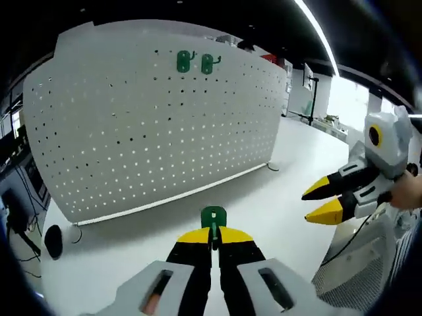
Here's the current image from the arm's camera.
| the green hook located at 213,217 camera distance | 12.7 cm |
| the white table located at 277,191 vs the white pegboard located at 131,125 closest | the white pegboard |
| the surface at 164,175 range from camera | 29.8 cm |
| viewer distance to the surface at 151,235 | 24.7 cm |
